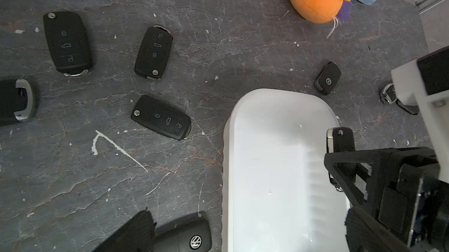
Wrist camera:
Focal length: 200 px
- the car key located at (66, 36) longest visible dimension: 3 inches.
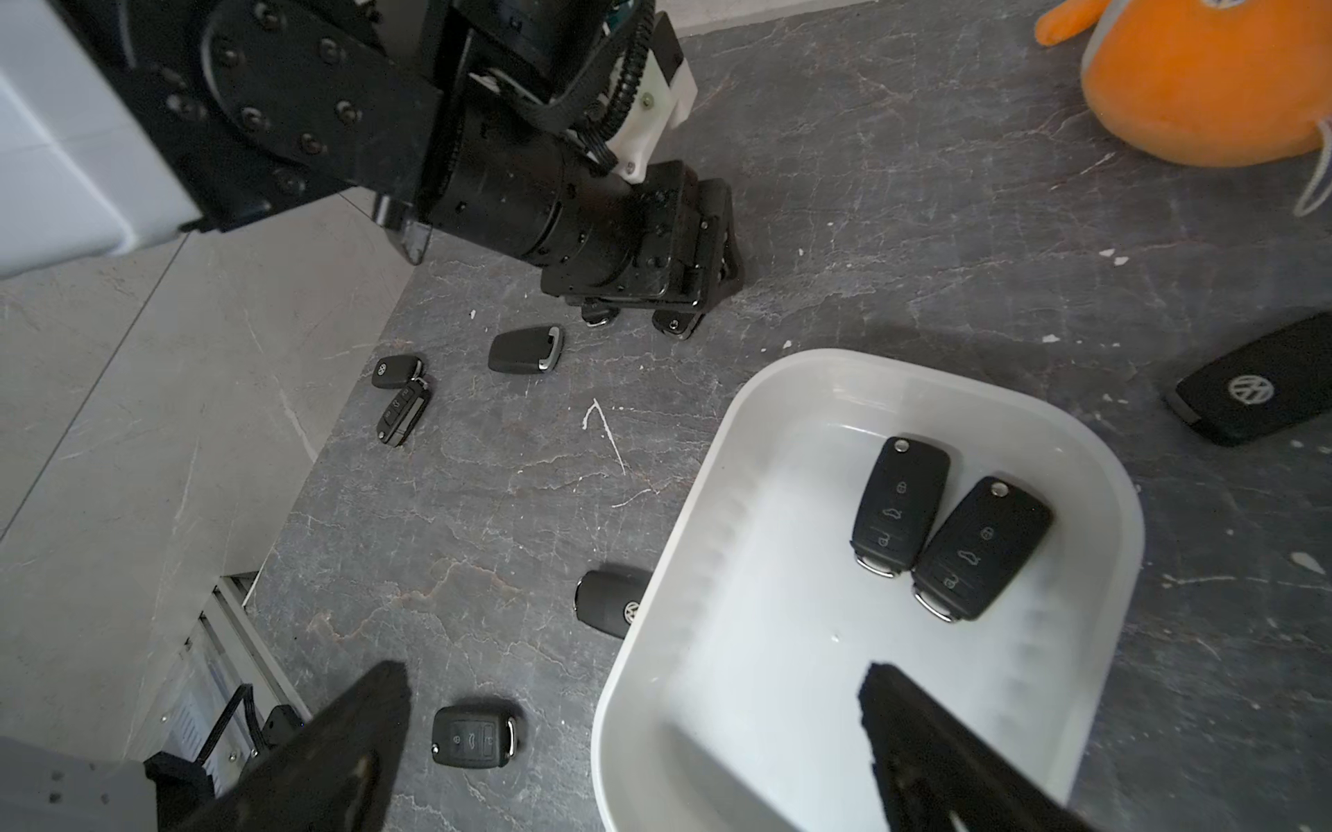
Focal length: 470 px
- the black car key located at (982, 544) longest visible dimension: 3 inches.
